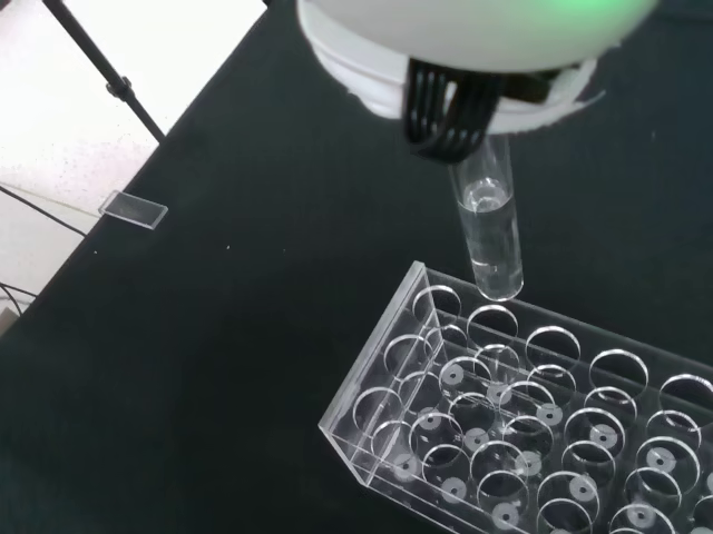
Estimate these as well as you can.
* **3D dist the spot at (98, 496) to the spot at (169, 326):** 9.5cm.
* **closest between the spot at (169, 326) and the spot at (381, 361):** The spot at (381, 361).
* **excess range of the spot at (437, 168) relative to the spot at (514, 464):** 10.8cm.
